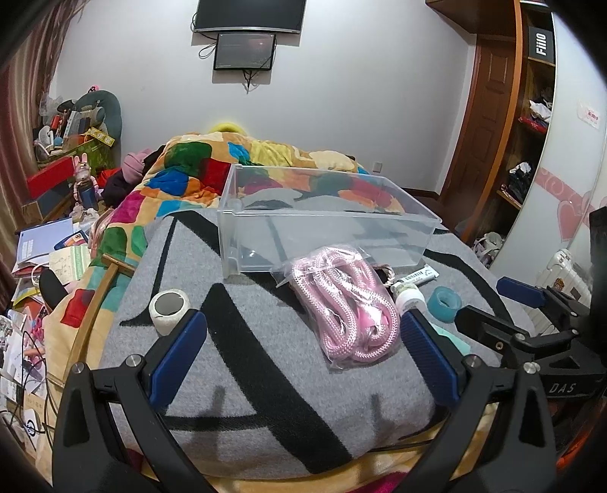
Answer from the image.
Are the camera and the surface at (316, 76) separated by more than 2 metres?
no
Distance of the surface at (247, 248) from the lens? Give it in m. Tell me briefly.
Close to 0.22 metres.
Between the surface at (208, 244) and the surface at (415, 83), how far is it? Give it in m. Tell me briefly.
roughly 2.21 metres
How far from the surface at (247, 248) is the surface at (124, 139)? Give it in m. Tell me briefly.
It's about 1.85 metres.
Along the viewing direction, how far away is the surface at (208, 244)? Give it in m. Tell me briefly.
Approximately 0.27 metres.
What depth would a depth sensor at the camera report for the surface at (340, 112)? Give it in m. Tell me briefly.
About 1.61 metres from the camera.
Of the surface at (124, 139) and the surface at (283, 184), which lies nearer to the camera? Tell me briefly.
the surface at (283, 184)
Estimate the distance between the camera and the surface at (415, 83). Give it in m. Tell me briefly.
It's roughly 1.52 metres from the lens.
